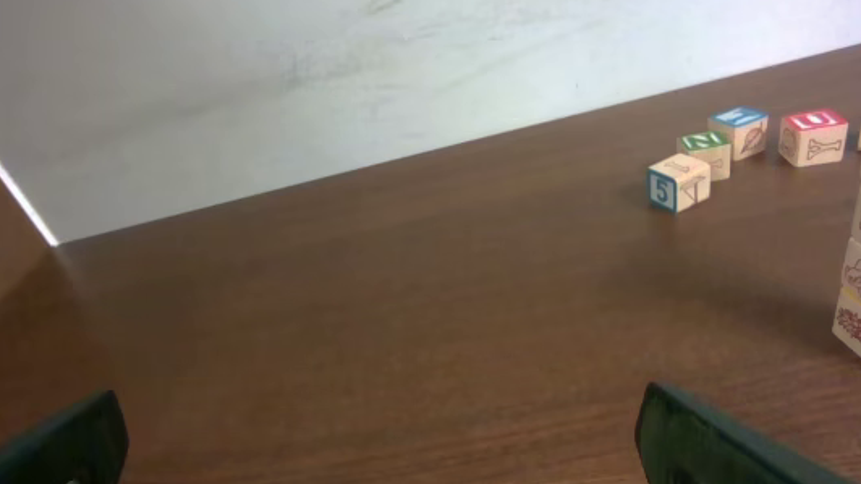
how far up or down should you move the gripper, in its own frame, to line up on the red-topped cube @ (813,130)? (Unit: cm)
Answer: down: 3.0
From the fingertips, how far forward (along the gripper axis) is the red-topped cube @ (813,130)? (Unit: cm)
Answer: 30.2
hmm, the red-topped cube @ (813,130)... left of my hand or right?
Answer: right
